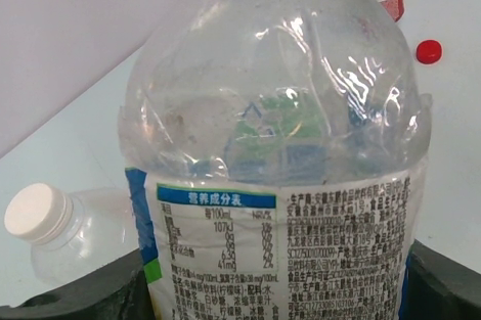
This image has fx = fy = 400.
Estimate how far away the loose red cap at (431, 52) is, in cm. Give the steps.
Physical span ~ 3.3 cm
Edges: (416, 52), (442, 52)
Apparent span = 442 - 416 = 26 px
Distance from the camera = focal length * physical span / apparent span = 400 * 3.3 / 26 = 50.8 cm
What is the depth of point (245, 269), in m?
0.078
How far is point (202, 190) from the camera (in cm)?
7.4
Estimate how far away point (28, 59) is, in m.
0.596
